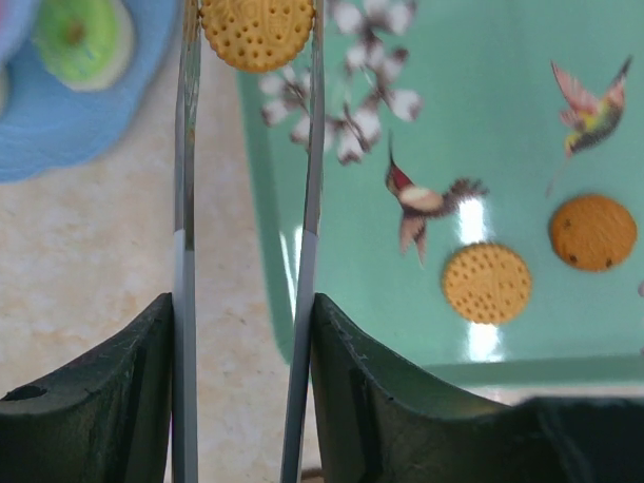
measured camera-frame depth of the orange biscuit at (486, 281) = 10.5 in
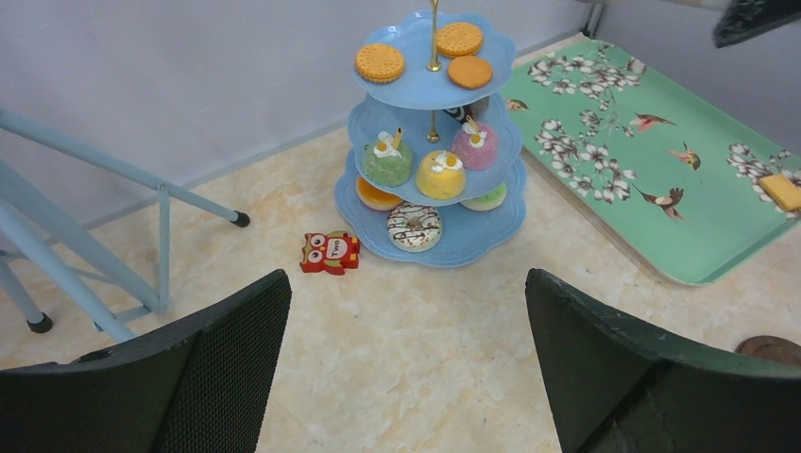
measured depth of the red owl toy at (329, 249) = 20.0 in
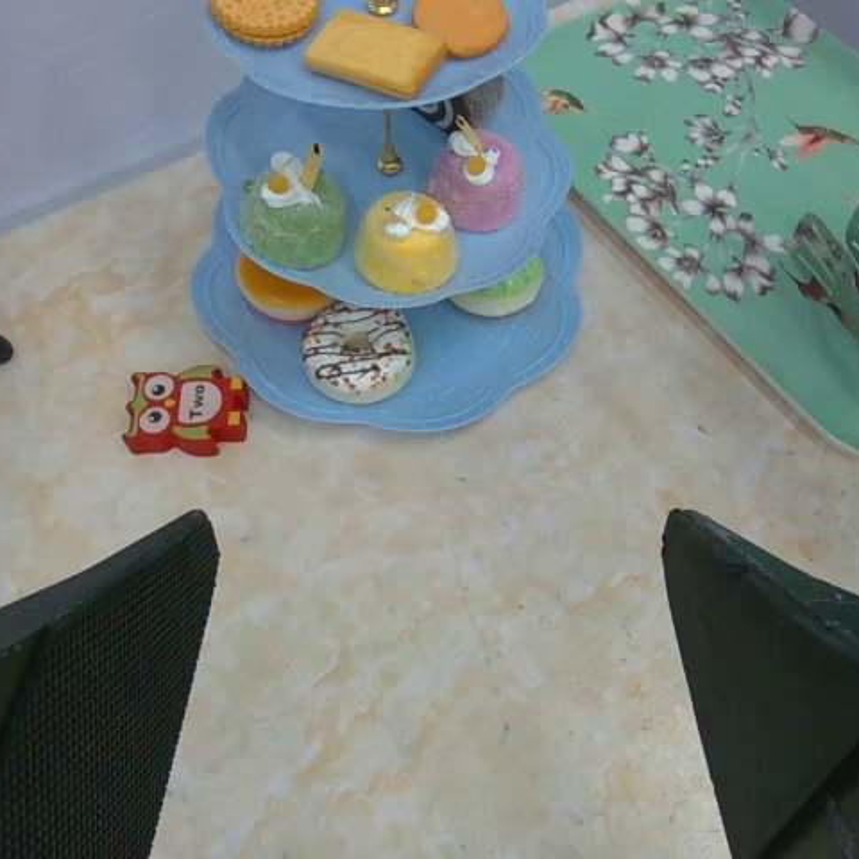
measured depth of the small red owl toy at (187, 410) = 18.1 in
